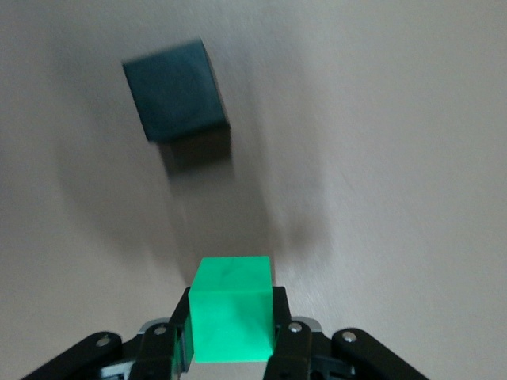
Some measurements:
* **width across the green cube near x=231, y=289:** 33 millimetres
